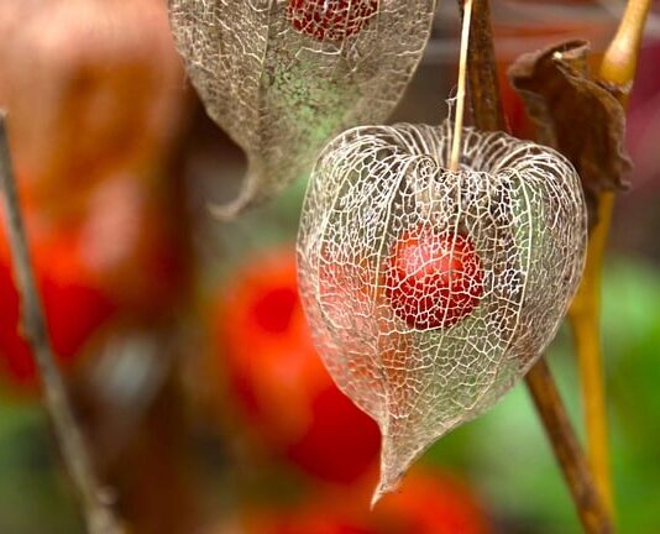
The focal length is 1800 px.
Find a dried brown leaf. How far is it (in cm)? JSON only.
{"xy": [575, 114], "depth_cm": 25.9}
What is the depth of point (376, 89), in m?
0.254
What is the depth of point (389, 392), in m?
0.249
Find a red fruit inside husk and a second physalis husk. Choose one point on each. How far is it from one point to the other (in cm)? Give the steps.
Red fruit inside husk: at (434, 278), depth: about 24.0 cm
Second physalis husk: at (435, 275), depth: about 23.9 cm
Difference in the image plane: about 0.1 cm
Depth difference = 24.0 - 23.9 = 0.1 cm
Distance = sqrt(difference in the image plane^2 + depth difference^2) = sqrt(0.1^2 + 0.1^2) = 0.1 cm
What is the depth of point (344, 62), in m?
0.247
